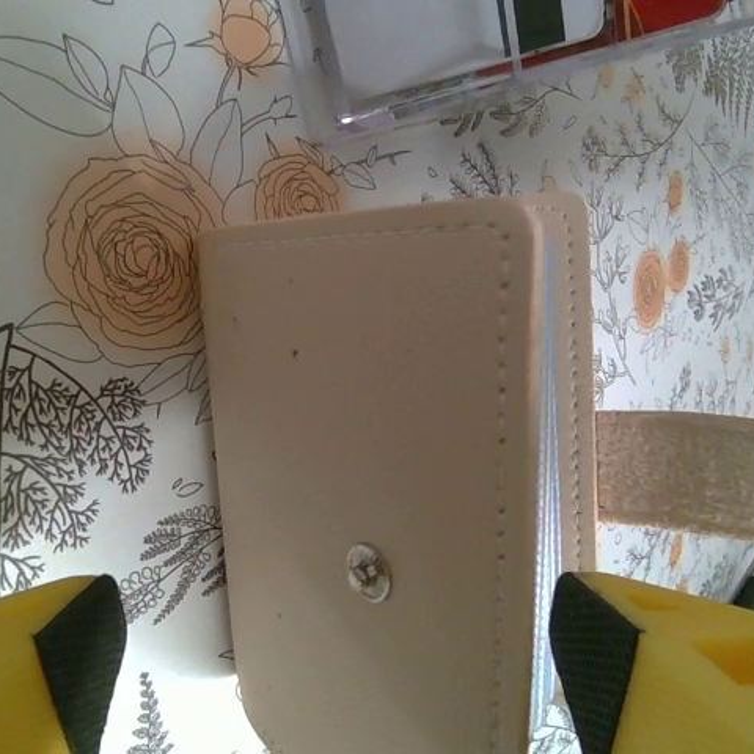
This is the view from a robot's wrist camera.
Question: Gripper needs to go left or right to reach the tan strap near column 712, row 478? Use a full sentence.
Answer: From the hand's current position, the tan strap near column 712, row 478 is to the right.

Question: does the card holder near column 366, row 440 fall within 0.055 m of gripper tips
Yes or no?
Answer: yes

